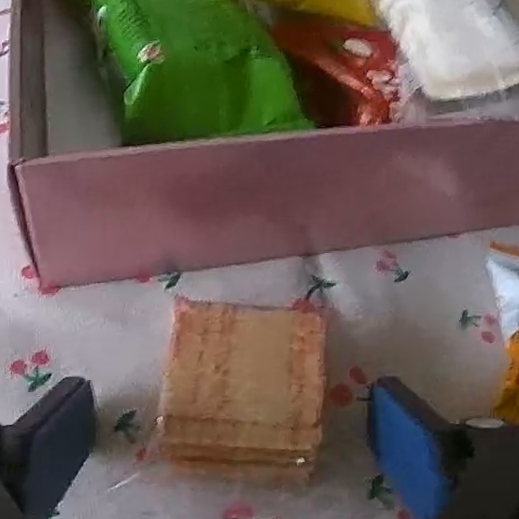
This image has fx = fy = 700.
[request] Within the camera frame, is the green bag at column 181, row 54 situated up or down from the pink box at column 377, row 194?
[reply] up
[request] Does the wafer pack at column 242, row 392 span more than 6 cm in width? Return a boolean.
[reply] false
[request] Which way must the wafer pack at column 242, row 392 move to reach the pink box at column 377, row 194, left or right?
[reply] right
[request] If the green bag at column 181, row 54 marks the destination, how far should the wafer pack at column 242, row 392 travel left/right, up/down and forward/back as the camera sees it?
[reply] left: 1.6 cm, then up: 8.3 cm, then forward: 4.5 cm
